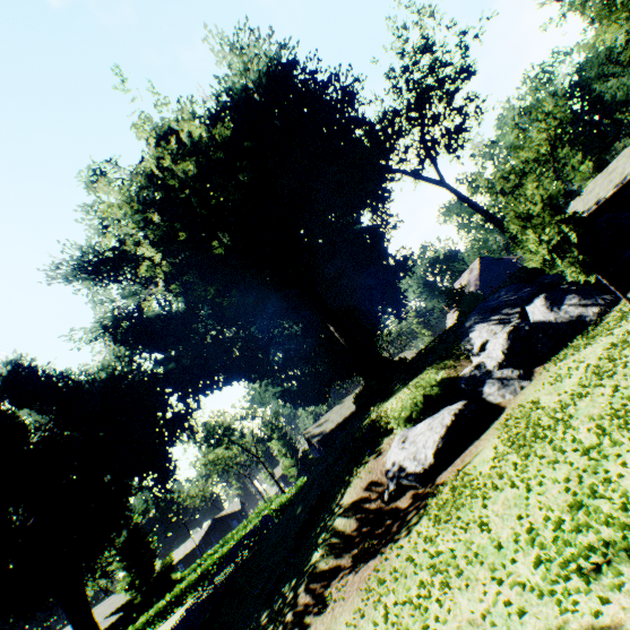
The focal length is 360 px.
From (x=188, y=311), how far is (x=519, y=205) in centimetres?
2444

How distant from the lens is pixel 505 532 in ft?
19.6

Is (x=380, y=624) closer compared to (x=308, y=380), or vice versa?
(x=380, y=624)

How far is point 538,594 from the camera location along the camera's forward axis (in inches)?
169

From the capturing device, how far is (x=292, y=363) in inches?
1742

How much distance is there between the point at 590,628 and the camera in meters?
3.52

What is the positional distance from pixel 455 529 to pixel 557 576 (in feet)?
10.4

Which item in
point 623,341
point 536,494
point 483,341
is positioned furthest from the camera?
point 483,341

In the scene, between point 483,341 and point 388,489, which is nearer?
point 388,489

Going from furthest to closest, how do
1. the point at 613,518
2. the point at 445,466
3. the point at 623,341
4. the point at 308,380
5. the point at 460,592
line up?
1. the point at 308,380
2. the point at 445,466
3. the point at 623,341
4. the point at 460,592
5. the point at 613,518

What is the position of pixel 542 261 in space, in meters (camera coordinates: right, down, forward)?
(7.24, -1.72, 11.45)

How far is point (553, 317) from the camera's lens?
45.7ft

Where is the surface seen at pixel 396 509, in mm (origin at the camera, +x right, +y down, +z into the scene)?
(2433, 5785, 11021)

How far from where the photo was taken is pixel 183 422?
34240 millimetres

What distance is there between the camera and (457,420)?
12014 millimetres

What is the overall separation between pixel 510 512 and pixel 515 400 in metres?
6.48

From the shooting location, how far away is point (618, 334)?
396 inches

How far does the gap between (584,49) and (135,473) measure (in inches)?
2749

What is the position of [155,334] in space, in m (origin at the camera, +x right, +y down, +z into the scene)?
(-13.26, 1.52, 30.21)

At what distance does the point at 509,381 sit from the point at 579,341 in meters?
2.59

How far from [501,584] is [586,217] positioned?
1024 centimetres

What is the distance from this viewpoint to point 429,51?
82.0ft
